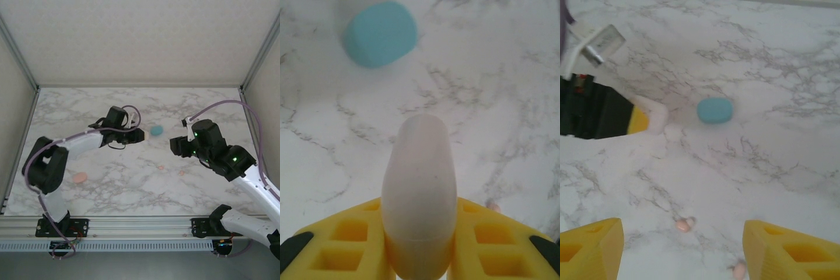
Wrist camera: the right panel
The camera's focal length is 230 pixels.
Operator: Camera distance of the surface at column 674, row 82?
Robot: 449mm
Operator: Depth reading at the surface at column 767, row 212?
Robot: 338mm
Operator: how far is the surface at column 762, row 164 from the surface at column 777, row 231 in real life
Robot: 295mm
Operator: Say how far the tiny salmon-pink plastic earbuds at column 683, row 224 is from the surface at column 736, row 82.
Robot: 269mm
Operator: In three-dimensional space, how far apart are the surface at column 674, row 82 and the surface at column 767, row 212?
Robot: 287mm
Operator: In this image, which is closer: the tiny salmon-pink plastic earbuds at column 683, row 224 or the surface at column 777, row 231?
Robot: The surface at column 777, row 231
